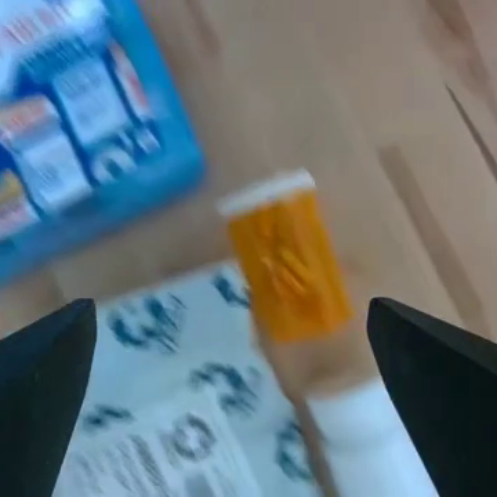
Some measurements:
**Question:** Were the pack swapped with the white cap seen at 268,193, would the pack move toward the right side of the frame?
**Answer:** yes

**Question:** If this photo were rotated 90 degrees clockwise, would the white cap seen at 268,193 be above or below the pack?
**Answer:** below

